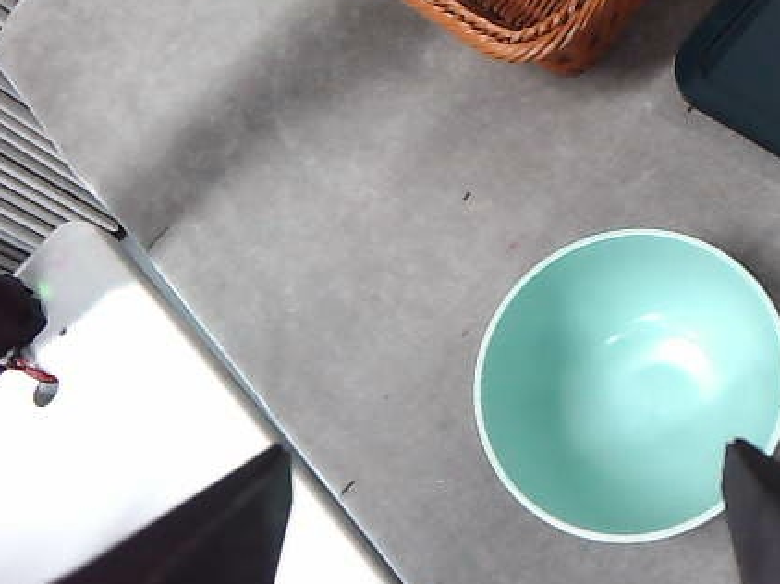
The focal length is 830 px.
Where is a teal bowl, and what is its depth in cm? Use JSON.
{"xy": [631, 381], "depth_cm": 36.0}
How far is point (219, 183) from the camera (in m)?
0.520
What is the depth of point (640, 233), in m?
0.329
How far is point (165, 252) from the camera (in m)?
0.513
